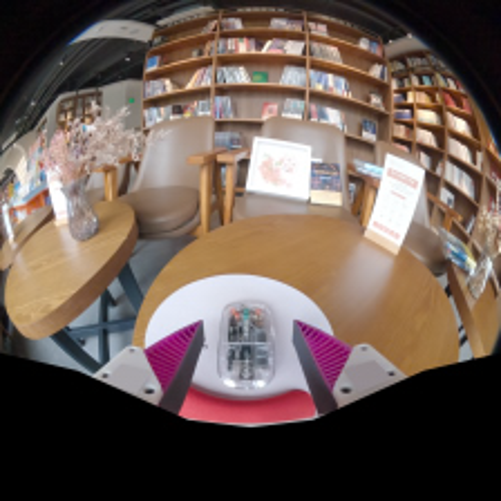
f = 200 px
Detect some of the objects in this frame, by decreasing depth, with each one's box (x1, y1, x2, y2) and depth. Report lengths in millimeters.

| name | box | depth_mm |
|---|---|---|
| book | [262, 103, 277, 121] | 1634 |
| book | [362, 119, 376, 141] | 1412 |
| white framed picture | [246, 136, 311, 201] | 870 |
| brown leather chair | [119, 116, 224, 239] | 870 |
| brown leather chair | [233, 116, 358, 224] | 869 |
| book | [311, 163, 342, 206] | 852 |
| white sign card | [365, 154, 425, 253] | 325 |
| round wooden table | [134, 215, 459, 376] | 272 |
| white round placemat | [145, 275, 333, 400] | 261 |

